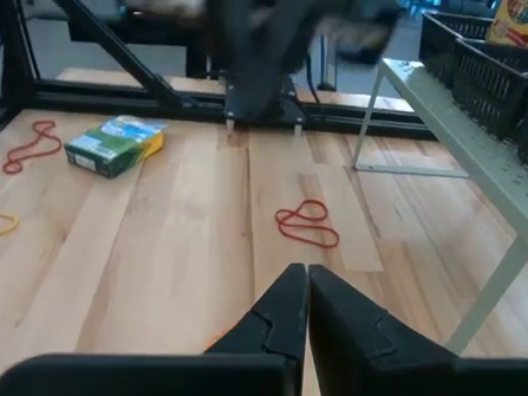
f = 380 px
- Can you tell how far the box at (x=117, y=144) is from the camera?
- In this image, the depth of the box at (x=117, y=144) is roughly 47.0cm.
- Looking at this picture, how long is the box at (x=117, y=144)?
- The object referred to as the box at (x=117, y=144) is roughly 11.4cm long.
